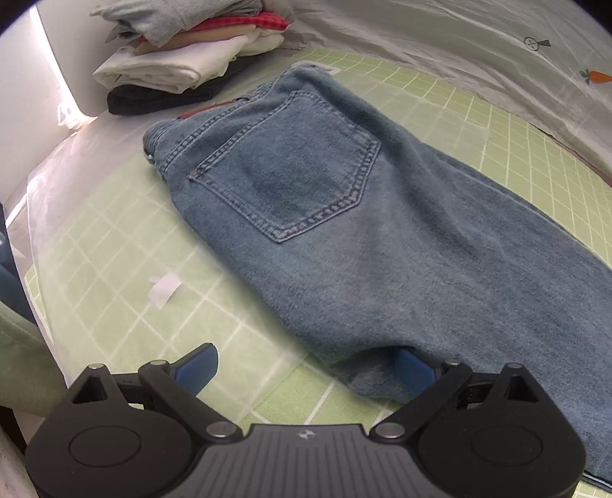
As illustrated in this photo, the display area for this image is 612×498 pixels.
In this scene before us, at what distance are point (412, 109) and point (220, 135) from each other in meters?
0.28

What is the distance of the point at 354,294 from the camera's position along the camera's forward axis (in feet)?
0.56

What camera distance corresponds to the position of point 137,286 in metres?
0.22

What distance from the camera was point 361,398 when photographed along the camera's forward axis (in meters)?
0.17

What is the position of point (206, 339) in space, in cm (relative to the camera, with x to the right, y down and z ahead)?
(-7.1, 4.0, 19.6)

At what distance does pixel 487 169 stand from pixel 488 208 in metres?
0.10

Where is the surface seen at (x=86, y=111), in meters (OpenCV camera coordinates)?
(-0.451, -0.353, 0.380)

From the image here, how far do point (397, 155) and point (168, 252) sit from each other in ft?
0.69

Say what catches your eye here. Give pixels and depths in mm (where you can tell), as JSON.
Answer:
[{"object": "small white slip", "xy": [165, 290], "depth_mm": 215}, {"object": "green cutting mat", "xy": [114, 245], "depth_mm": 241}, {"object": "pale sheet", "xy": [439, 34]}]

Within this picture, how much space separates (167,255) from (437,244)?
0.735 feet

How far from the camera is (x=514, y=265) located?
0.672ft

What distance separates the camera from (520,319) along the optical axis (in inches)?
6.98

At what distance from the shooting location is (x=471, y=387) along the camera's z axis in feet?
0.27

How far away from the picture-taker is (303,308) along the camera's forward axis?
0.570ft

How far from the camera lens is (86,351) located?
0.19 meters

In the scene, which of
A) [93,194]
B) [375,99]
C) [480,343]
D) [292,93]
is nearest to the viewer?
[480,343]

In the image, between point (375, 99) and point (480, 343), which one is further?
point (375, 99)
